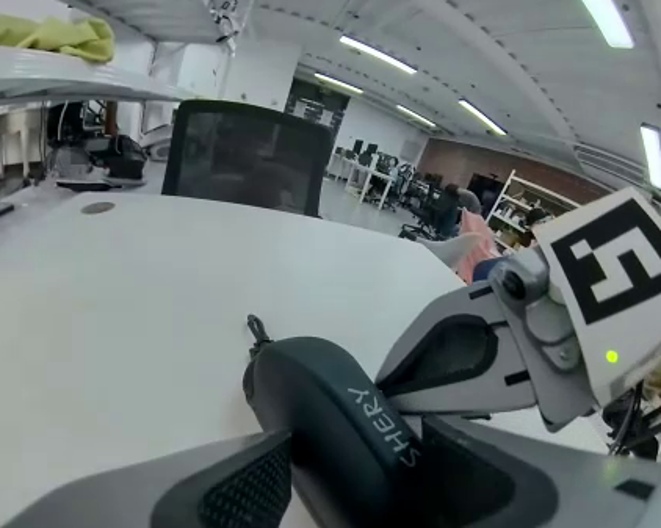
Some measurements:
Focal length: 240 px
Tell me how far into the scene pixel 259,163 sits, measured from the camera.
about 72.9 centimeters

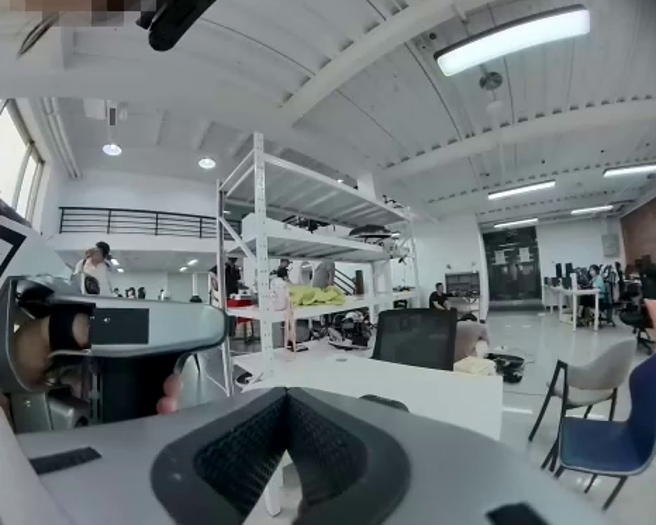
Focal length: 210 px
Tell me how far into the scene pixel 241,107 sits, measured from the camera.
about 165.3 centimeters

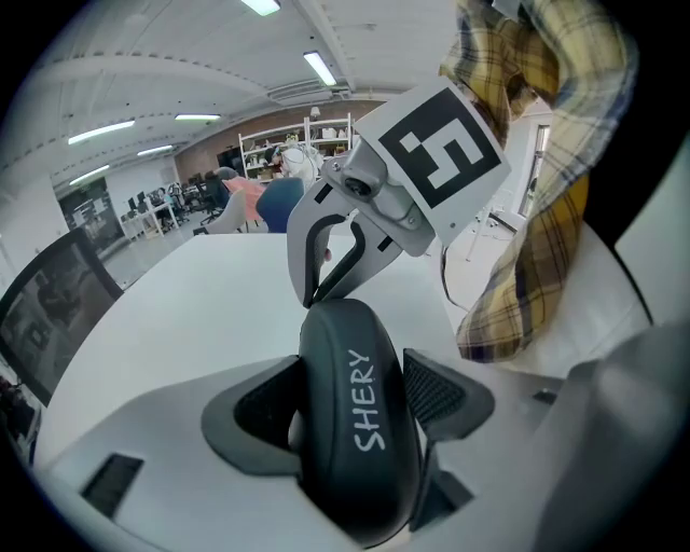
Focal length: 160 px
Tell me how far into the scene pixel 445,405 sits, measured from the camera.
about 6.2 centimeters

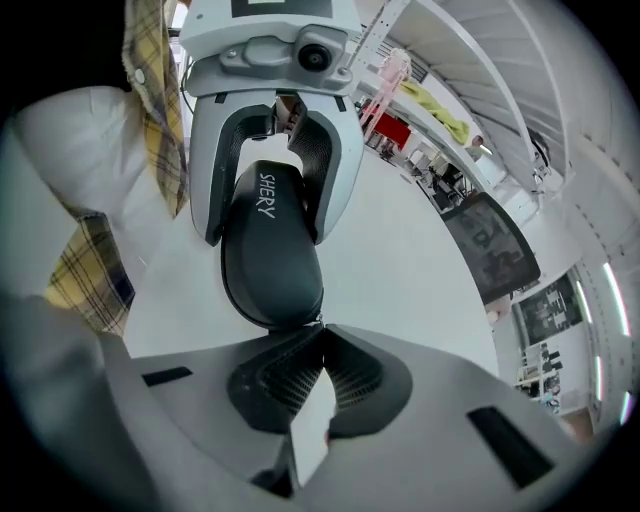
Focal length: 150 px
Tell me how far into the scene pixel 420,147 sits, measured from the camera.
about 327.1 centimeters

